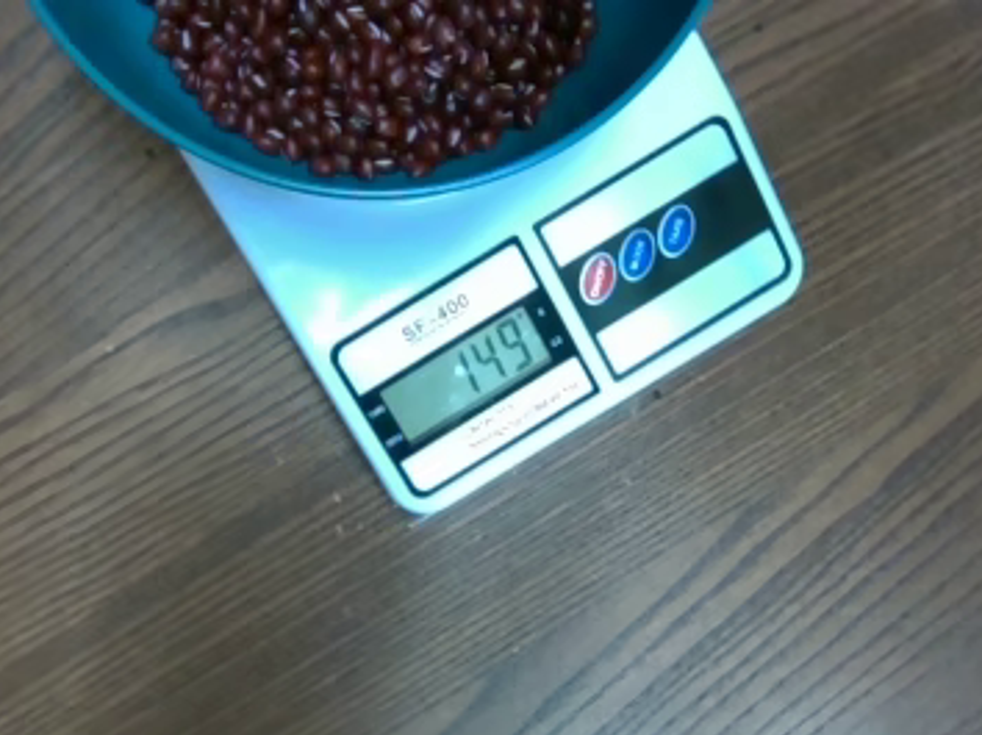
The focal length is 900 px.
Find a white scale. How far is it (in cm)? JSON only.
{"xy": [489, 306], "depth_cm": 27.9}
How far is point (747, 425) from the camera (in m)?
0.310
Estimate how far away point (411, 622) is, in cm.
30.9
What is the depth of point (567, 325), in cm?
28.5
